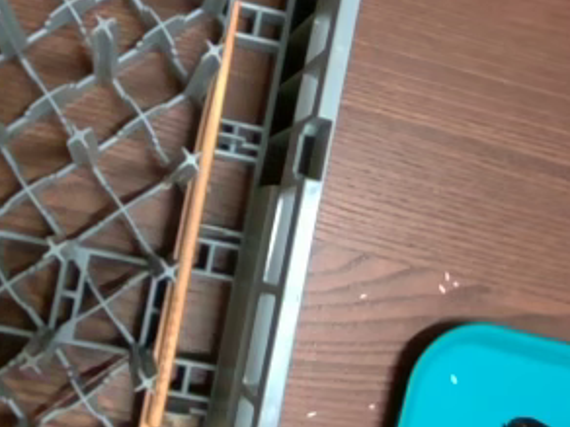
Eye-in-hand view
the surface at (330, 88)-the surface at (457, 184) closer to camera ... the surface at (330, 88)
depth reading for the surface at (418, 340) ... 41.9 cm
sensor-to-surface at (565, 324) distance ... 44.7 cm
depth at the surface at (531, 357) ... 43.2 cm
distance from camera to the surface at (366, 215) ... 41.4 cm
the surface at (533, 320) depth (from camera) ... 44.1 cm
